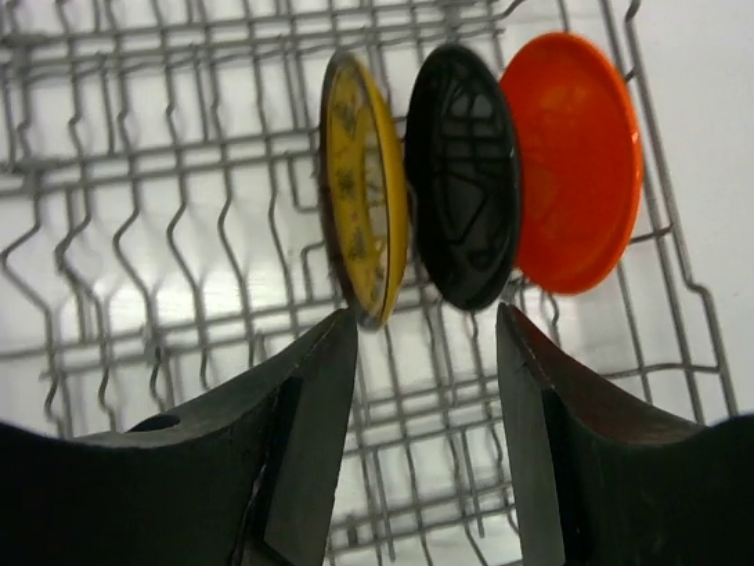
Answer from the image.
Input: If the gripper moves 7.5 cm forward, will its fingertips overshoot the black round plate seen at (462, 157)? Reply YES or NO.
Output: NO
Input: Which way must the black round plate seen at (462, 157) move to reach the dish rack seen at (170, 39), left or right?
Output: left
Input: gripper close to the yellow plate seen at (349, 184): should it move right or left to back off?
Output: right
Input: In the camera image, is the dish rack seen at (170, 39) up or down from the yellow plate seen at (349, 184)?
Output: up
Input: Would the fingertips stop short of the yellow plate seen at (349, 184) with the gripper advancing 30 cm? Reply YES or NO.
Output: NO
